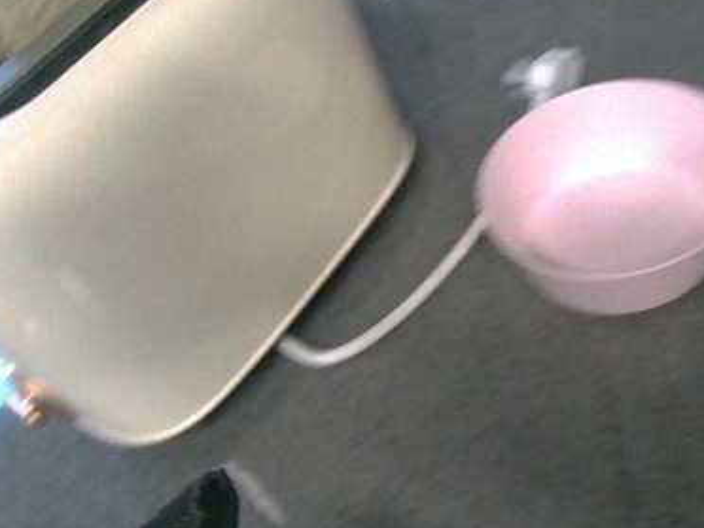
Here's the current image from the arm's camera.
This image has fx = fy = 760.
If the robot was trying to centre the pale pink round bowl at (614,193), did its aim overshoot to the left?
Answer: Yes
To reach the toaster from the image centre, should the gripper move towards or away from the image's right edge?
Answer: Away from
